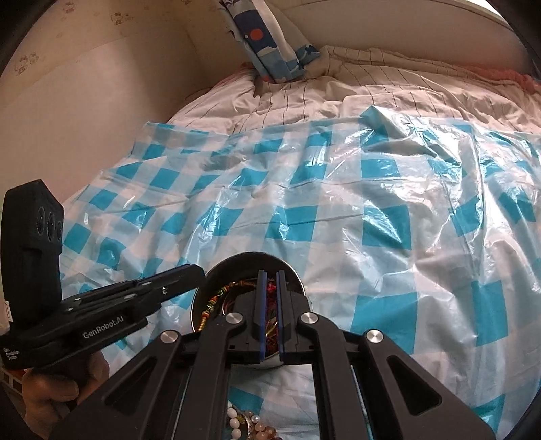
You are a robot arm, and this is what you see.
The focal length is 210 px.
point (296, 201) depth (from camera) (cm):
27
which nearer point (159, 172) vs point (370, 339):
point (370, 339)
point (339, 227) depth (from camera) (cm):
22
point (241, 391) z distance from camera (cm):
14
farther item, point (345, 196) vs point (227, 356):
point (345, 196)
